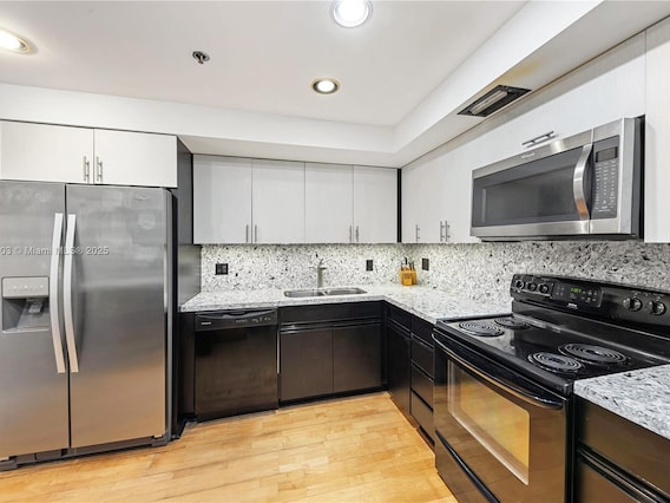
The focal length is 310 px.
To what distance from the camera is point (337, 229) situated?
10.0 feet

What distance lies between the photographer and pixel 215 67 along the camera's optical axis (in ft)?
5.82

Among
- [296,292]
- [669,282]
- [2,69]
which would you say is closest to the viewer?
[669,282]

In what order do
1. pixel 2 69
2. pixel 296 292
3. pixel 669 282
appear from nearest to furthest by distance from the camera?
pixel 669 282 < pixel 2 69 < pixel 296 292

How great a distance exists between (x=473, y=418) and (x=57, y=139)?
118 inches

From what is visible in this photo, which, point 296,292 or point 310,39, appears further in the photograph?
point 296,292

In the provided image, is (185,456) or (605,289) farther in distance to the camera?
(185,456)

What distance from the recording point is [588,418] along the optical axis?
1.01 meters

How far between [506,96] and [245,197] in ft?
6.98

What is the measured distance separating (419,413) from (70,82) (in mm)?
3175

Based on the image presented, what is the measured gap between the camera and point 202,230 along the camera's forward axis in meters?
2.71

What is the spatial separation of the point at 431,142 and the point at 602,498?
7.16 ft

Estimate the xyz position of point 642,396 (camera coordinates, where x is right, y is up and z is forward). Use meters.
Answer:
(0.93, -0.44, 0.92)

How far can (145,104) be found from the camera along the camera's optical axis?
2142mm

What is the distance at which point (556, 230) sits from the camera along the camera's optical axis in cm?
135

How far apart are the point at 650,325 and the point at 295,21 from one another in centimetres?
202

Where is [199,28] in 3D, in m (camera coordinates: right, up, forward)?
(-0.65, 1.07, 1.47)

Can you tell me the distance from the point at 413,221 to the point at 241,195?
1.64 metres

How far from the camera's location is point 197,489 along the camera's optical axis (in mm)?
1747

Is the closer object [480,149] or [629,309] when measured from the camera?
[629,309]

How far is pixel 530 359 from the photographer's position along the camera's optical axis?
49.1 inches

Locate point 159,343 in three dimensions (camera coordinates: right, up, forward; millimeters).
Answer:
(-1203, -627, 2095)

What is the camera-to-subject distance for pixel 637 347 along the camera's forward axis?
130 centimetres
